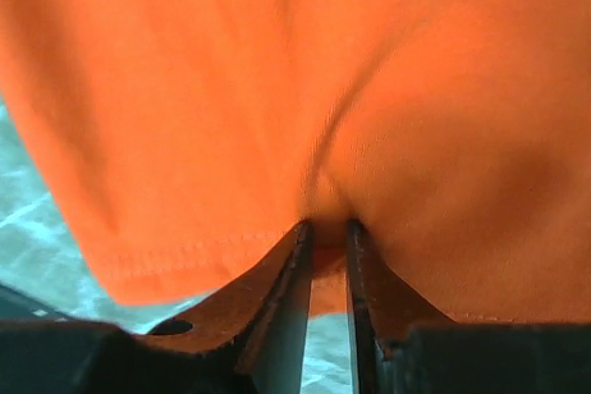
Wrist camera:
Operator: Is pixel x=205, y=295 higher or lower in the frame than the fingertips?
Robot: lower
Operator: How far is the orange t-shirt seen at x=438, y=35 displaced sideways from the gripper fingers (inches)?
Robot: right 1.0 in
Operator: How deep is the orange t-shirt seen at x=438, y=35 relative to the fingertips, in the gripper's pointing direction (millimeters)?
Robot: ~15 mm
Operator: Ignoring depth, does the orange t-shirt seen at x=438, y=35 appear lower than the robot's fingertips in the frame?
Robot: no
